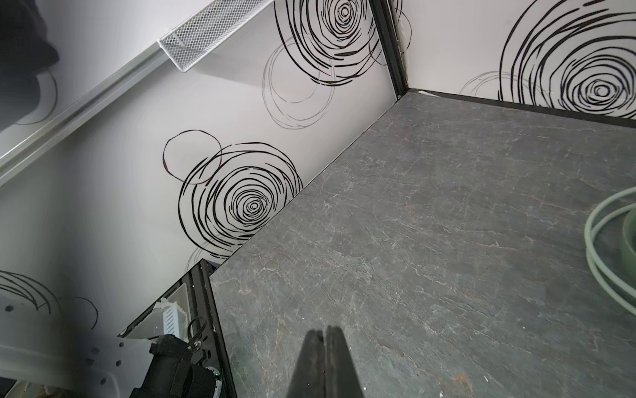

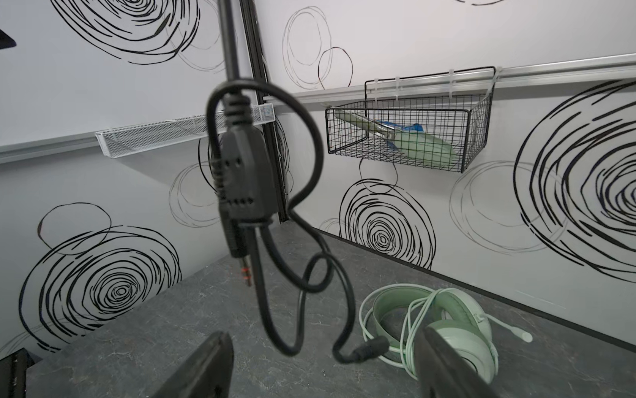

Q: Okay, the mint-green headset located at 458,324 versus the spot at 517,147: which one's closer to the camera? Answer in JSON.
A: {"result": "mint-green headset located at 458,324"}
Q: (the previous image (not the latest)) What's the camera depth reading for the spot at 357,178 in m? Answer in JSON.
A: {"result_m": 0.590}
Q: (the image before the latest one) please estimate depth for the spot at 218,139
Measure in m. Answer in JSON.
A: {"result_m": 0.584}
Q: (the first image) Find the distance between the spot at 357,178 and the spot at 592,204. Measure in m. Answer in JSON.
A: {"result_m": 0.380}
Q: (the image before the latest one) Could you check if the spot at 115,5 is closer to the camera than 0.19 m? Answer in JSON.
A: {"result": false}
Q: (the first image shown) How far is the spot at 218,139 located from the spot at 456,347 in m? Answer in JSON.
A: {"result_m": 0.567}
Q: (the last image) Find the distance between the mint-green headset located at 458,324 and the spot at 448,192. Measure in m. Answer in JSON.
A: {"result_m": 0.299}
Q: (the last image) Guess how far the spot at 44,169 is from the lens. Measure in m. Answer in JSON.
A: {"result_m": 0.546}
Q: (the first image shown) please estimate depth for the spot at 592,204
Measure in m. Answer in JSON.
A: {"result_m": 0.338}
